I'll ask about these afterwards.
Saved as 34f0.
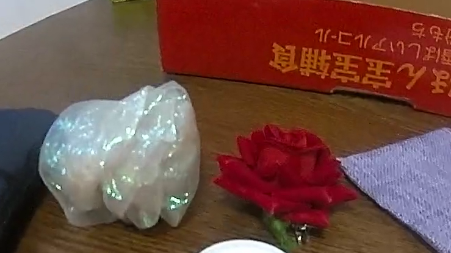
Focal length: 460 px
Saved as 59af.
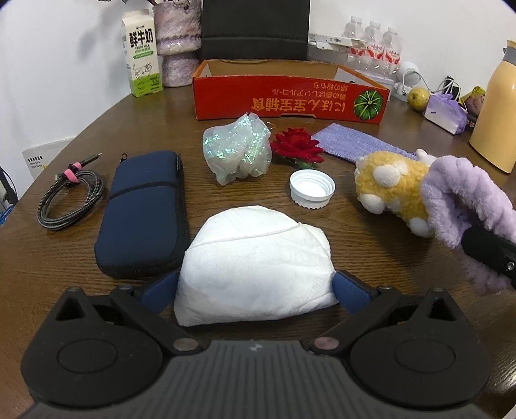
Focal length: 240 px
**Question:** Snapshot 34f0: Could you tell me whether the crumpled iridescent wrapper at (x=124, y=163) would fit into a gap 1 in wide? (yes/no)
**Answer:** No

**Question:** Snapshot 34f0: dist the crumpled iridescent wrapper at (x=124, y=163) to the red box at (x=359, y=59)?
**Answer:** The distance separating the crumpled iridescent wrapper at (x=124, y=163) and the red box at (x=359, y=59) is roughly 7.6 in.

